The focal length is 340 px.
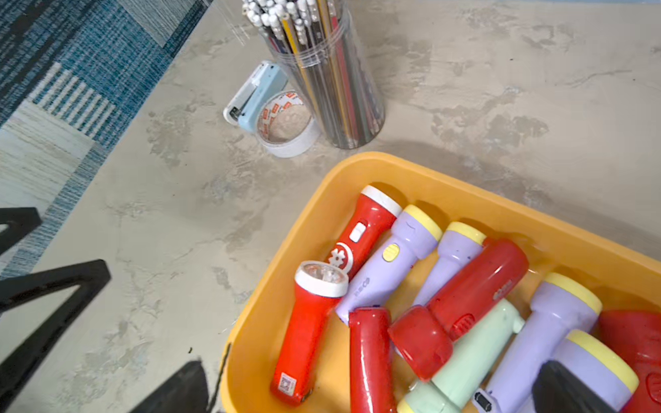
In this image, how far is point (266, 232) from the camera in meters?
0.435

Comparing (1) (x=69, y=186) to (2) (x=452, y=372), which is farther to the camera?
(1) (x=69, y=186)

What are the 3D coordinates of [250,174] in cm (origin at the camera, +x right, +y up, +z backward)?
(-10.7, 4.2, -48.1)

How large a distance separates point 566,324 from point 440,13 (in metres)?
0.412

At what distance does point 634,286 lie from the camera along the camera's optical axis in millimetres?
235

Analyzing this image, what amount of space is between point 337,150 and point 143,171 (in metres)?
0.322

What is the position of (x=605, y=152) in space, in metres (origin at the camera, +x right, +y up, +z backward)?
(0.282, 0.051, -0.312)

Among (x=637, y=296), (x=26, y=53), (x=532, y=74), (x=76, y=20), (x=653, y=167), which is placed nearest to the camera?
(x=637, y=296)

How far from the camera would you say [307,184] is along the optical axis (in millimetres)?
439

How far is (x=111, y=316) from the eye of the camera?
474mm

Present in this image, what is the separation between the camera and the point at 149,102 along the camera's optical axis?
63.3cm

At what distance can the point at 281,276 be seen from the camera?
33.2 centimetres

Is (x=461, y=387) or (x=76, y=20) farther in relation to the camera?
(x=76, y=20)

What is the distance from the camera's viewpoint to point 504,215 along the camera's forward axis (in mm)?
270

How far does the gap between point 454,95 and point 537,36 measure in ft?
0.419

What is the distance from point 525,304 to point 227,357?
266 mm

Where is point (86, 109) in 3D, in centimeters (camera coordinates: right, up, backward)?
(-41.6, 15.8, -63.6)

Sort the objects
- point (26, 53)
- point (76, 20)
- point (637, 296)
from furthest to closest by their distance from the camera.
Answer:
point (76, 20) → point (26, 53) → point (637, 296)

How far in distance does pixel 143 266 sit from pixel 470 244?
0.421 meters

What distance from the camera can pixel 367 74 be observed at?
36.9 cm

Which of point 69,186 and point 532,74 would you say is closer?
point 532,74

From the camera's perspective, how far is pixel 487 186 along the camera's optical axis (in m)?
0.347

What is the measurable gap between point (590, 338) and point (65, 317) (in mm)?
327
